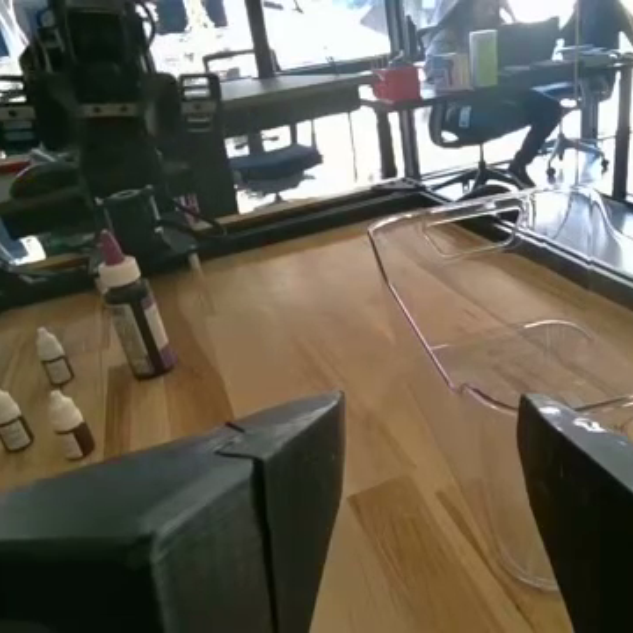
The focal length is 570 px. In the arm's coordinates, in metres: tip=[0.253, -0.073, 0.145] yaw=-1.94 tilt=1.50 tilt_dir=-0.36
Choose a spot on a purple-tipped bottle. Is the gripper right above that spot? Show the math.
Purple-tipped bottle: pixel (130, 299)
Spot straight below the gripper: below the picture
Offset right in the picture ≈ -0.216 m
Offset up in the picture ≈ 0.304 m
Picture right, in the arm's axes = (cos(yaw), sin(yaw)) = (cos(-1.94), sin(-1.94)) = (-0.361, -0.933)
Picture up, in the arm's axes = (-sin(yaw), cos(yaw)) = (0.933, -0.361)
Move = offset right · picture right + offset up · picture up = -0.216 · (-0.361, -0.933) + 0.304 · (0.933, -0.361) = (0.362, 0.092) m
New position = tip + move = (0.253, -0.073) + (0.362, 0.092) = (0.615, 0.019) m
Distance to move = √(0.362² + 0.092²) = 0.374 m
Lined up (within 0.02 m)? 0.374 ≥ 0.02, so no
